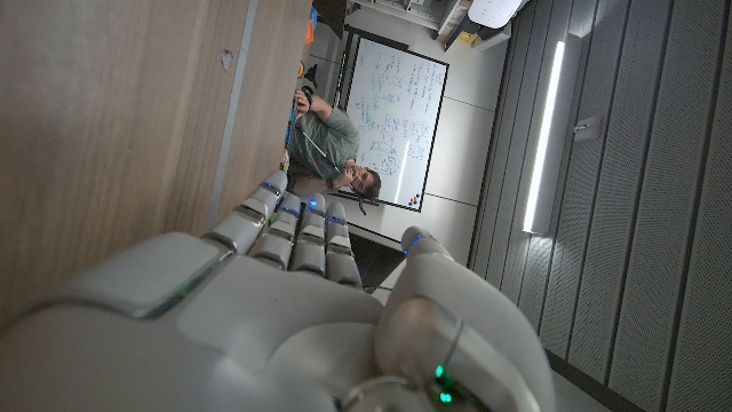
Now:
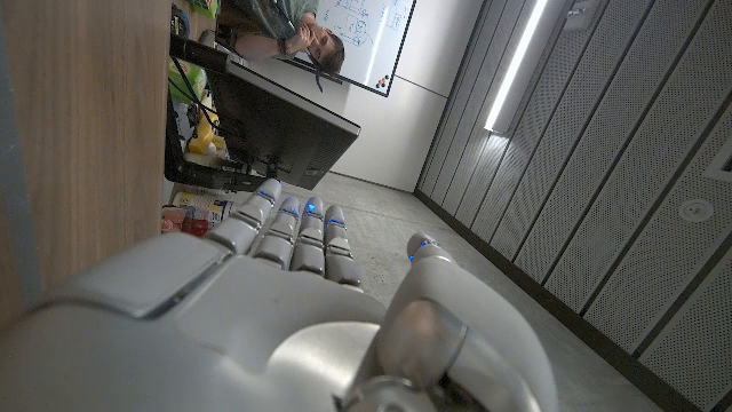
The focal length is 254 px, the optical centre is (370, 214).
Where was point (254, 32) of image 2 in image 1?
[308, 177]
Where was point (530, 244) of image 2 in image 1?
[618, 357]
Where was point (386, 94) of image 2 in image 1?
[418, 210]
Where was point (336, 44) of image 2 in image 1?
[374, 176]
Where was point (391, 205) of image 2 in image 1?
hidden
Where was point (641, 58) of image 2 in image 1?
[665, 153]
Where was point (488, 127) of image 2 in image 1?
[527, 229]
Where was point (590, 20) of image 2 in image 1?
[598, 131]
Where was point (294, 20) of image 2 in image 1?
[339, 165]
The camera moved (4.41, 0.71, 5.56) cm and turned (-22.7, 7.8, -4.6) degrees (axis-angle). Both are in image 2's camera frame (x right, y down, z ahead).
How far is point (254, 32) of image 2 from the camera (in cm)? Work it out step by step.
Match in image 1: (308, 177)
Lens distortion: small, but non-square pixels can throw off triangulation
Depth ≈ 158.1 cm
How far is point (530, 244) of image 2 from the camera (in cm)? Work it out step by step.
Match in image 1: (618, 357)
Lens distortion: small, but non-square pixels can throw off triangulation
Depth ≈ 150.5 cm
